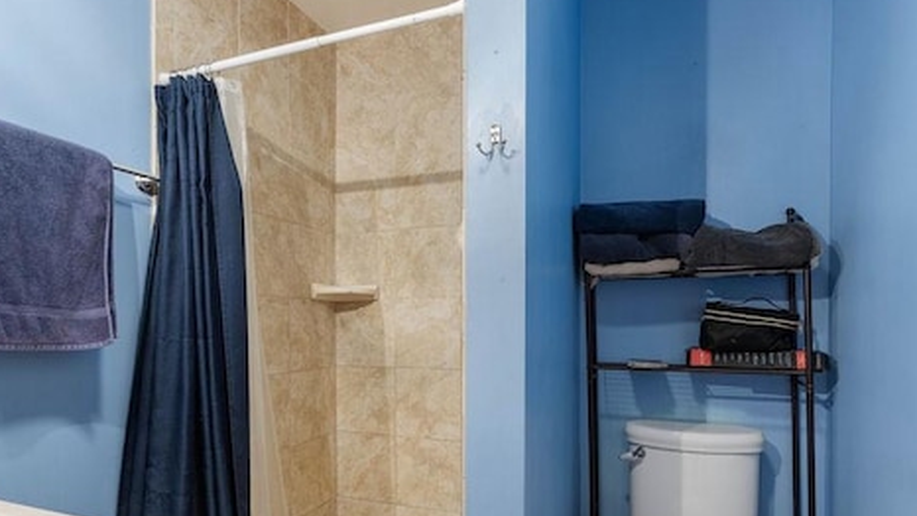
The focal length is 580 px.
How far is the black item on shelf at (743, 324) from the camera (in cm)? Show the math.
Edges: (700, 324), (798, 335)
Actual span ≈ 30.3 cm
Span in the image = √((798 - 700)² + (335 - 324)²) = 99 px
Distance = focal length × actual span / span in the image = 580 × 30.3 / 99 = 177.5 cm
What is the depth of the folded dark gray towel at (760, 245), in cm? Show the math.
Edges: (687, 245), (821, 244)
Actual span ≈ 38.9 cm
Span in the image = √((821 - 687)² + (245 - 244)²) = 134 px
Distance = focal length × actual span / span in the image = 580 × 38.9 / 134 = 168.4 cm
